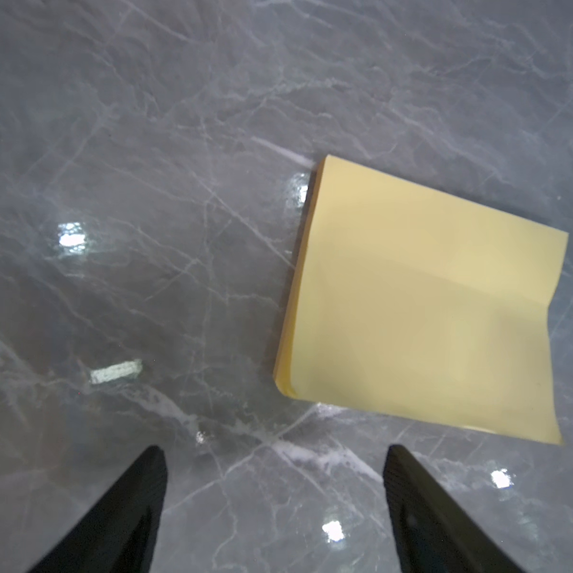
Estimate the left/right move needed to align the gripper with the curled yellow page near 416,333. Right: 5.0 centimetres
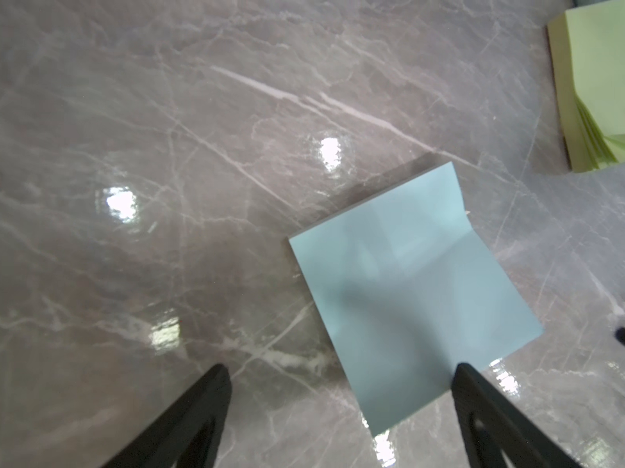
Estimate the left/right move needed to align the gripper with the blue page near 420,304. Right: 3.1 centimetres
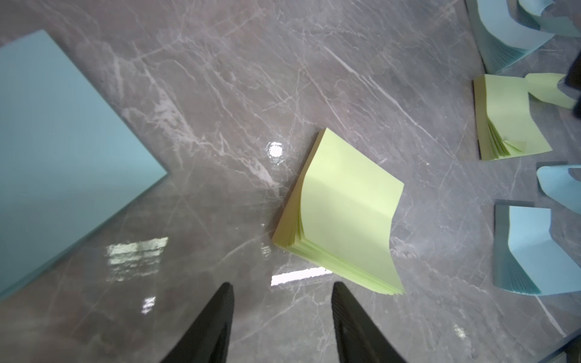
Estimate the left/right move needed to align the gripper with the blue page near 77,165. Left: 9.3 centimetres
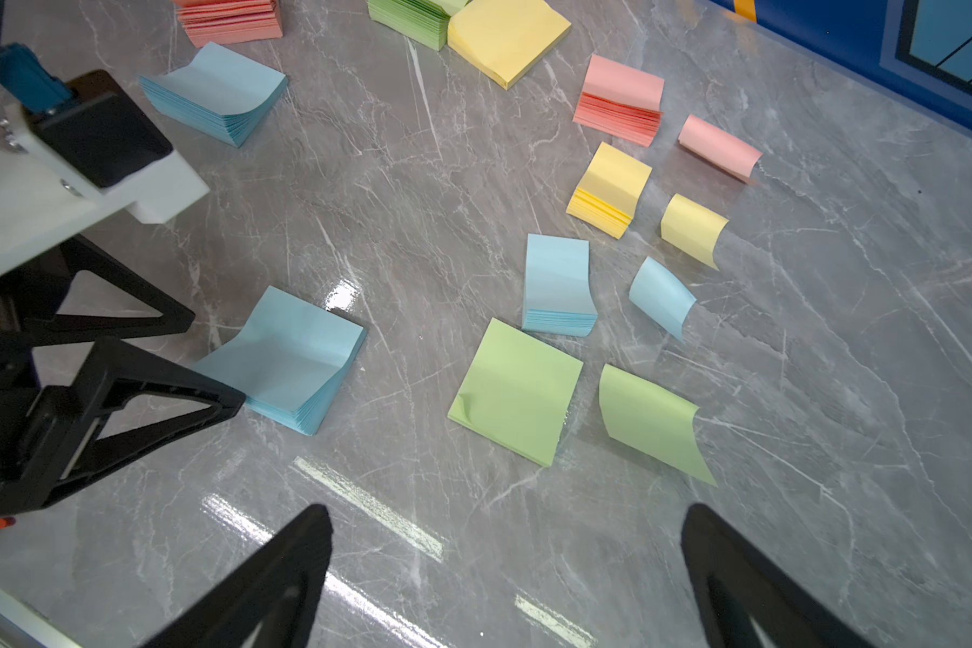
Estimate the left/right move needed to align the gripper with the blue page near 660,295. Right: 12.4 centimetres
